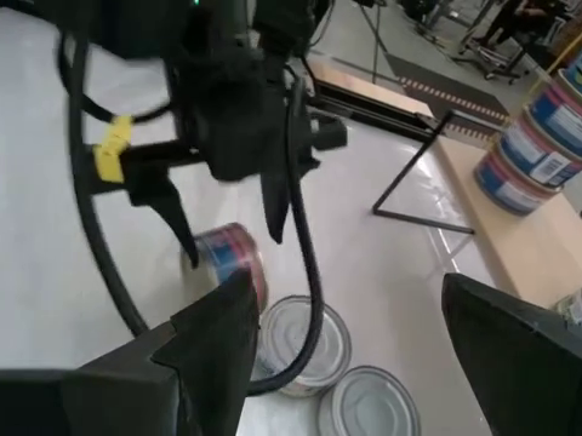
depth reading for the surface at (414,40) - 4.177 metres.
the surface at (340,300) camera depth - 0.432 metres.
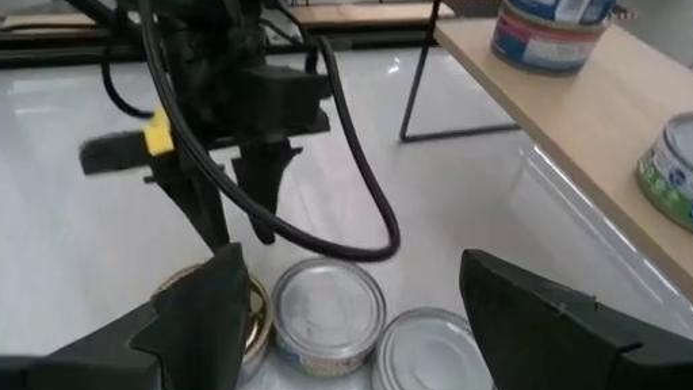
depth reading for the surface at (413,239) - 0.425 metres.
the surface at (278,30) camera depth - 0.650 metres.
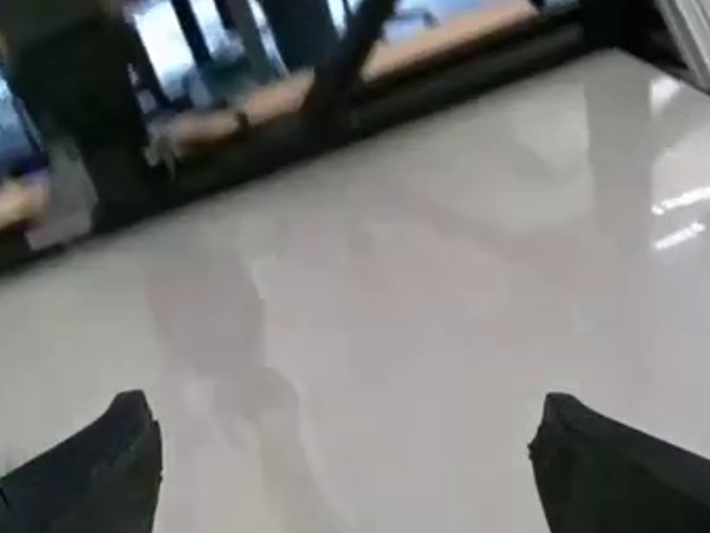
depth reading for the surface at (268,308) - 0.378 metres.
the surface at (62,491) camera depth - 0.068 metres.
